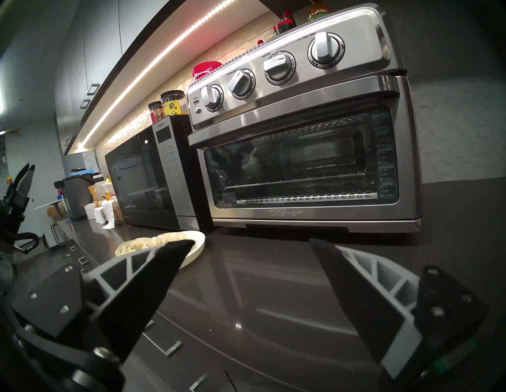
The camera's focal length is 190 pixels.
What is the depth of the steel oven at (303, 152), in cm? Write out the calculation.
Real size ~ 30.5 cm
Endpoints: (290, 30), (312, 226)
Size in pixels = sqrt((312 - 290)**2 + (226 - 30)**2) = 197 px
Distance from the camera = focal length * real size / size in pixels = 190 * 30.5 / 197 = 29.4 cm
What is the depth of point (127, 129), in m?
1.35
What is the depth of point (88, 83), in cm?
79.1
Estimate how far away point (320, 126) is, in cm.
27.3
